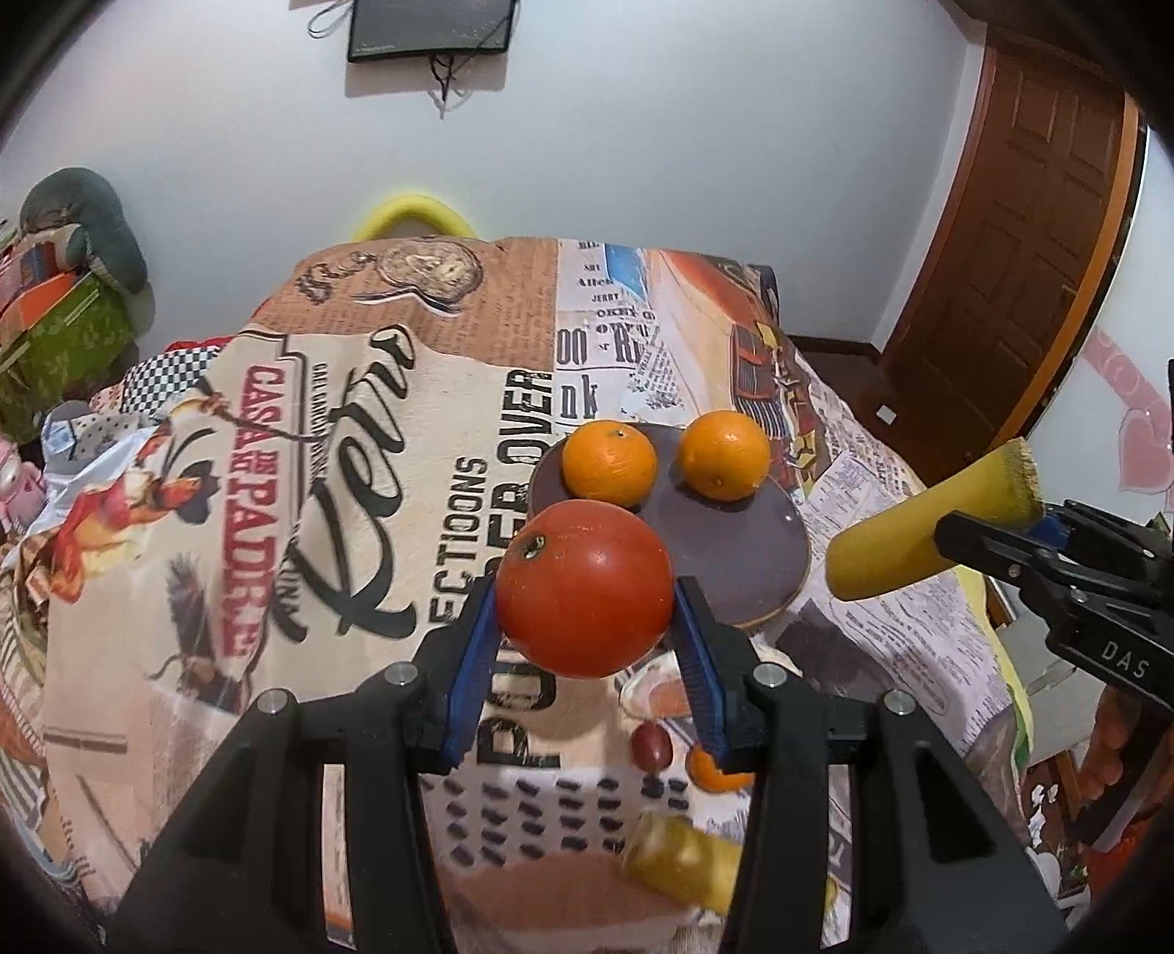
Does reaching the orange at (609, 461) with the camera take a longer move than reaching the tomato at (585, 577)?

Yes

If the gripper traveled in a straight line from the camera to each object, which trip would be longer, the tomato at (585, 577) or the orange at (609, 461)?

The orange

